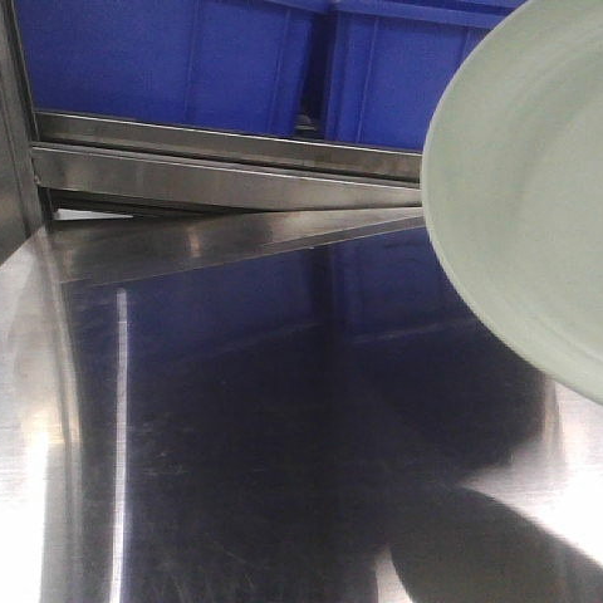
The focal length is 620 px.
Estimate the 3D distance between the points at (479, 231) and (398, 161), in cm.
43.3
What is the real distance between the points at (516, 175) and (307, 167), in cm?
42.2
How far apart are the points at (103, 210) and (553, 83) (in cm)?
54.5
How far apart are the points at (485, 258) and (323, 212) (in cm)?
40.9
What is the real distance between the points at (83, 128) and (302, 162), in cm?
23.2
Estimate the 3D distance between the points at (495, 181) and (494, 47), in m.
0.064
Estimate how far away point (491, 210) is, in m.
0.271
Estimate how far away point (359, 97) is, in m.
0.685
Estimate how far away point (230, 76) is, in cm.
72.2
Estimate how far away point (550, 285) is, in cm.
24.7
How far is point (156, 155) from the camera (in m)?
0.655
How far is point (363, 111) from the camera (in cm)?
69.1
